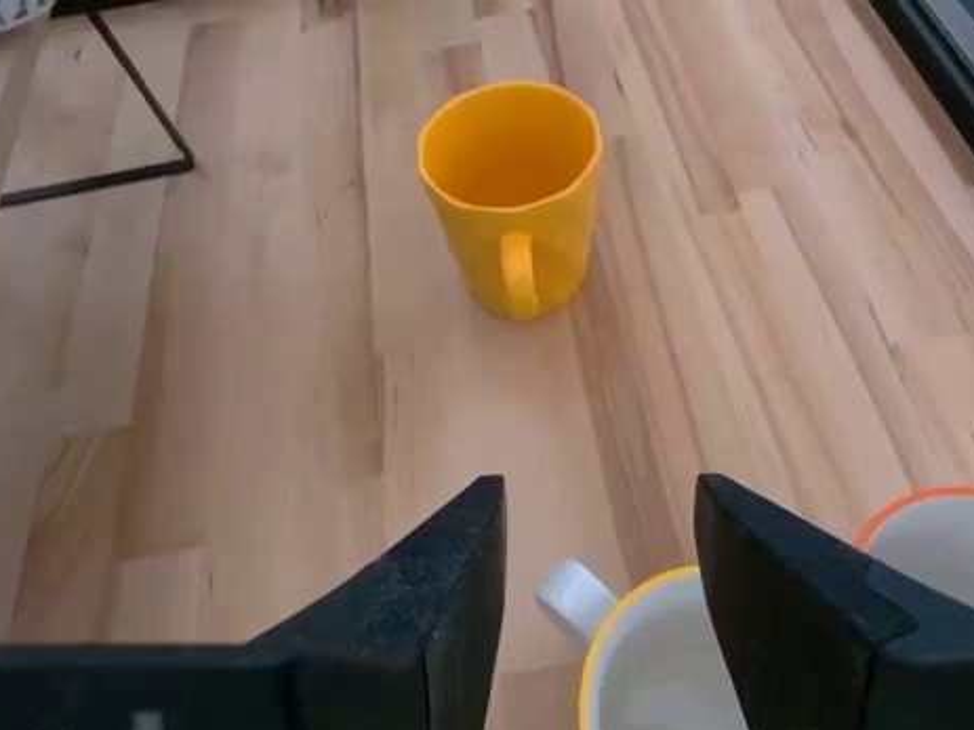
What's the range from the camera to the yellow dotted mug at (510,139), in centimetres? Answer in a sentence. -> The distance between the lens and the yellow dotted mug at (510,139) is 36.0 cm.
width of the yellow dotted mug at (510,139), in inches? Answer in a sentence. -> The estimated width of the yellow dotted mug at (510,139) is 3.0 in.
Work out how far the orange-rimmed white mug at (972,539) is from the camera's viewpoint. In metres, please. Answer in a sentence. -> The orange-rimmed white mug at (972,539) is at a depth of 0.226 m.
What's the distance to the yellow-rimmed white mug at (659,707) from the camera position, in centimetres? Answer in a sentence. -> The estimated depth of the yellow-rimmed white mug at (659,707) from the camera is 24.8 cm.
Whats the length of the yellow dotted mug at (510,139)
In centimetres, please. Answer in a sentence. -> From one end to the other, the yellow dotted mug at (510,139) is roughly 11.9 cm.
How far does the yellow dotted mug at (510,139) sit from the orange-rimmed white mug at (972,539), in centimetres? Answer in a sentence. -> The Euclidean distance from the orange-rimmed white mug at (972,539) to the yellow dotted mug at (510,139) measures 27.8 cm.
